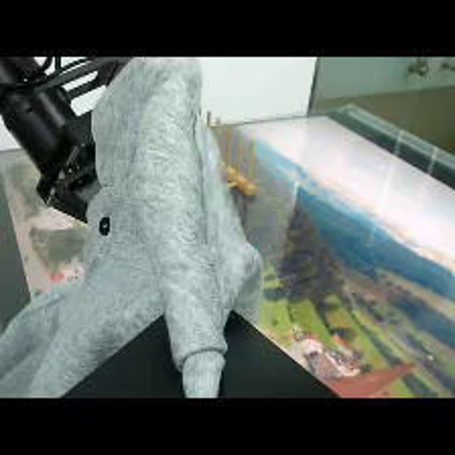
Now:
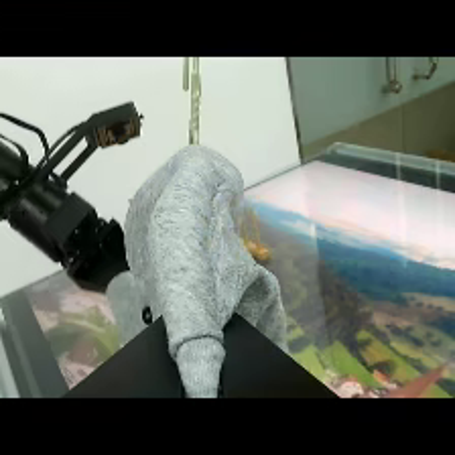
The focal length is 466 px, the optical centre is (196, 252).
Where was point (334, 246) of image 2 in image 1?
[322, 205]
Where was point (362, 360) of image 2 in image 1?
[325, 321]
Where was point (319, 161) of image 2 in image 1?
[328, 117]
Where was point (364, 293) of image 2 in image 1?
[340, 258]
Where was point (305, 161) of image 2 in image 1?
[313, 113]
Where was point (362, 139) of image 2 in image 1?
[369, 108]
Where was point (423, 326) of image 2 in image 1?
[387, 303]
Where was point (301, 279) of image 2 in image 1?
[283, 228]
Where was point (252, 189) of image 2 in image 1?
[254, 126]
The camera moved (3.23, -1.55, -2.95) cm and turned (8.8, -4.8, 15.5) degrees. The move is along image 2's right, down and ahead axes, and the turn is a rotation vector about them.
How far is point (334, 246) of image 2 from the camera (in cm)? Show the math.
Same point in image 1: (322, 205)
Lens distortion: small
Without the rotation = (322, 205) rotated by (-8.8, 4.8, -15.5) degrees = (355, 238)
Parallax in x = 355 - 334 = 21 px
Pixels from centre = 355 - 196 = 159 px
Depth = (focal length * move right - pixels from centre * move ahead) / parallax = (466 * 3.23 - 159 * (-2.95)) / 21 = (1505.18 - (-469.05)) / 21 = 1974.23 / 21 = 94.0 cm
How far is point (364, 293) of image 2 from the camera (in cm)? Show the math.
Same point in image 1: (340, 258)
Lens distortion: small
Without the rotation = (340, 258) rotated by (-8.8, 4.8, -15.5) degrees = (391, 285)
Parallax in x = 391 - 364 = 27 px
Pixels from centre = 391 - 196 = 195 px
Depth = (focal length * move right - pixels from centre * move ahead) / parallax = (466 * 3.23 - 195 * (-2.95)) / 27 = (1505.18 - (-575.25)) / 27 = 2080.43 / 27 = 77.1 cm
